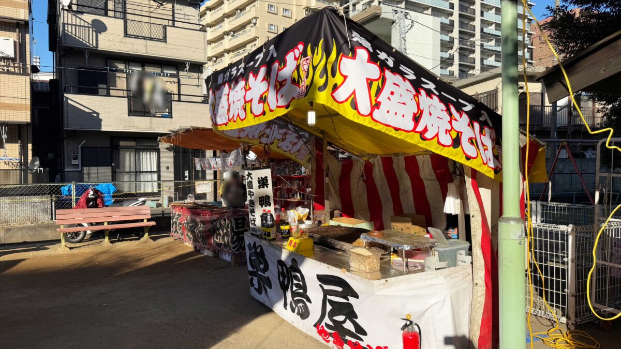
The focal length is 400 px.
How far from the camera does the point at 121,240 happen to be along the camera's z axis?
1307cm

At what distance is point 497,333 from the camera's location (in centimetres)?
466

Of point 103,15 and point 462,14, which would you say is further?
point 462,14

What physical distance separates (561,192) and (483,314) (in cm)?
2067

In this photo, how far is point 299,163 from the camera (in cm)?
1023

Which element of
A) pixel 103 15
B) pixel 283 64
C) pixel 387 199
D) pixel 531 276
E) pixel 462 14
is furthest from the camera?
pixel 462 14

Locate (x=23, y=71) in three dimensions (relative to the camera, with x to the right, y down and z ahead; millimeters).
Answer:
(-12994, -4678, 18234)

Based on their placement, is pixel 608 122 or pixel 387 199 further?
pixel 608 122

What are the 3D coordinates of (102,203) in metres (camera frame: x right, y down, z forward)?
(-6.91, 0.98, 13.38)

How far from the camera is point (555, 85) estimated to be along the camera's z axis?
3.50 metres

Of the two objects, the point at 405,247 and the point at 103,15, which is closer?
the point at 405,247

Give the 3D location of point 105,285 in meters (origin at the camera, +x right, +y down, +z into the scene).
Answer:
(-4.15, 2.25, 8.16)

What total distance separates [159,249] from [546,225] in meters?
9.92

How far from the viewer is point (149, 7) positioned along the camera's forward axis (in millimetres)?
21391

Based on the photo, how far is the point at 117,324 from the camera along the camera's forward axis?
5.97 metres

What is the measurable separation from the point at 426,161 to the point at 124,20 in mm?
18452

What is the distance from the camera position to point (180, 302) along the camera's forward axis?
6.99 m

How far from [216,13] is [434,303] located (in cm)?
6058

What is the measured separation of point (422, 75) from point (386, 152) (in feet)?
11.6

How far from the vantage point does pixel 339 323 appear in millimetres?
4859

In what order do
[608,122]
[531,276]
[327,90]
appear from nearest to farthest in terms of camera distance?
[327,90]
[531,276]
[608,122]

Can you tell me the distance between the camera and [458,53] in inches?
2480

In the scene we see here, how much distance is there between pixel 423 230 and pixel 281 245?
8.79 feet
